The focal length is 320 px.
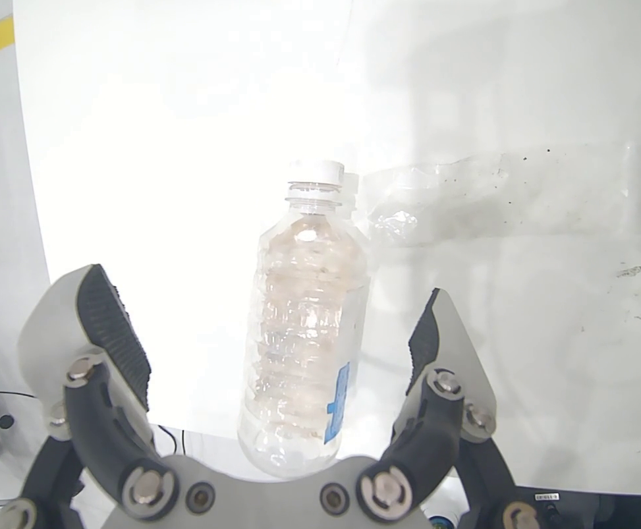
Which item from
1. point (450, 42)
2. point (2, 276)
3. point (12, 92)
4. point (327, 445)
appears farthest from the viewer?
point (2, 276)

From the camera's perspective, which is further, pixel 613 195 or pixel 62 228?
pixel 62 228

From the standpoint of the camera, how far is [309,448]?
8.32 inches

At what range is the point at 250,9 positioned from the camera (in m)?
0.193

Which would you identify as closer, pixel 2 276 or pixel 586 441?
pixel 586 441

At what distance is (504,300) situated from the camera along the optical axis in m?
0.202

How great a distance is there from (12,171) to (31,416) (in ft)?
3.436

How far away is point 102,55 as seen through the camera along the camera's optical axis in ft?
0.695

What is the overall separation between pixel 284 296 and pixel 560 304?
16.3 cm

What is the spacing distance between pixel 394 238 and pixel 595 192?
107mm

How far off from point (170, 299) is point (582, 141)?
0.912 feet

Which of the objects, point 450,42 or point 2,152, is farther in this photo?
point 2,152

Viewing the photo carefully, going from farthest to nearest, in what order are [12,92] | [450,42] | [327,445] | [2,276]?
1. [2,276]
2. [12,92]
3. [327,445]
4. [450,42]

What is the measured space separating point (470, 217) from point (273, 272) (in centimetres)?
12.2

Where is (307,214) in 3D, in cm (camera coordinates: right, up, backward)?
(-0.8, 3.3, -20.9)

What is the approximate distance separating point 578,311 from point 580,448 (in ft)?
0.301

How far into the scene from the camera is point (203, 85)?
0.673 ft

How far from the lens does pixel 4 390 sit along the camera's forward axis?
1.141m

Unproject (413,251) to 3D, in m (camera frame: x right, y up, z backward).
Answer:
(0.057, 0.008, -0.205)

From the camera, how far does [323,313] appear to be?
209 mm

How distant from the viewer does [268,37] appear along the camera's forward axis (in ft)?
0.638

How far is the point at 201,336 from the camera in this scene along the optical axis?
236mm

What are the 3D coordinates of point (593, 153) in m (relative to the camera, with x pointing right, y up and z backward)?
(0.145, 0.059, -0.182)
